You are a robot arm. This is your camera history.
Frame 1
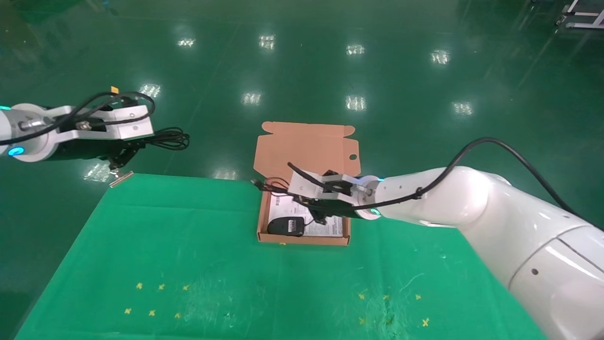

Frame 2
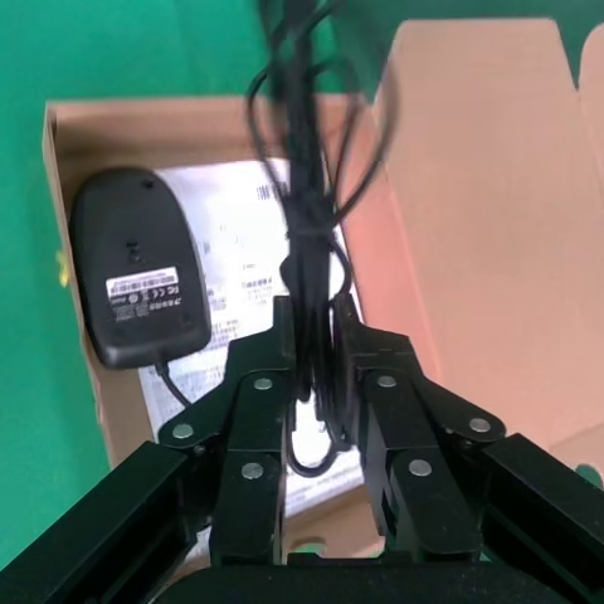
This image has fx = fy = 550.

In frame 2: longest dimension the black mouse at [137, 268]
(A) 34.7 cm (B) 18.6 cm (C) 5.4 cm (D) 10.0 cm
(D)
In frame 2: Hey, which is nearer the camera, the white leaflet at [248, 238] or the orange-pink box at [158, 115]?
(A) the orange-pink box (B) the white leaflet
(A)
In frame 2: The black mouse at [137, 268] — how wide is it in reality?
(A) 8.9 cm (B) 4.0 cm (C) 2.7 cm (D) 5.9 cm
(D)
